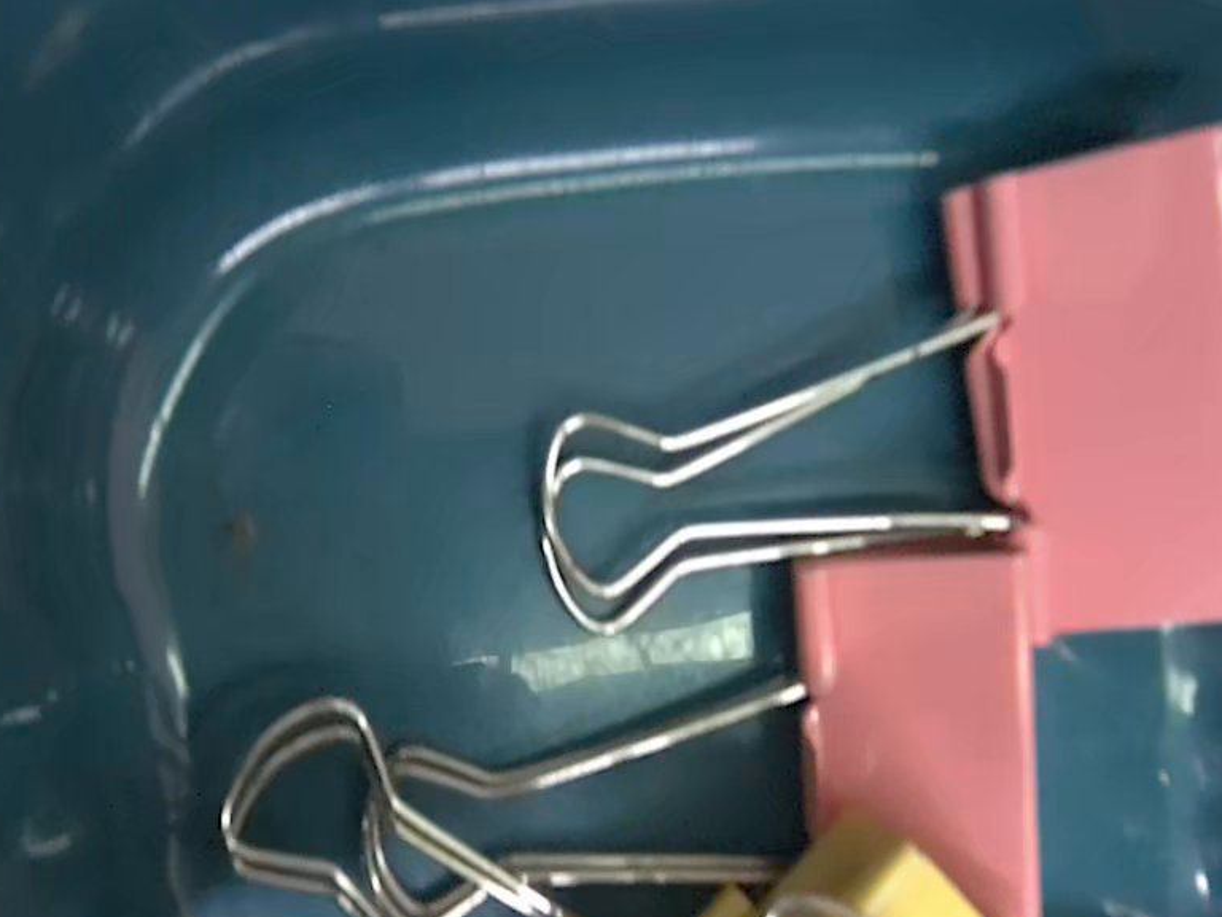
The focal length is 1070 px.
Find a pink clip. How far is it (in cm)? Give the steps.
Position in the image: (1109, 242)
Endpoints: (1094, 154), (1150, 626)
Apparent span = √((1150 − 1094)² + (626 − 154)²) = 475 px
Physical span ≈ 4.7 cm
Distance = focal length × physical span ÷ apparent span = 1070 × 4.7 ÷ 475 = 10.6 cm
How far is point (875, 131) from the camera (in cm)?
11.2
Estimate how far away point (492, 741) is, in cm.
12.2
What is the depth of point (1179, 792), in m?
0.14
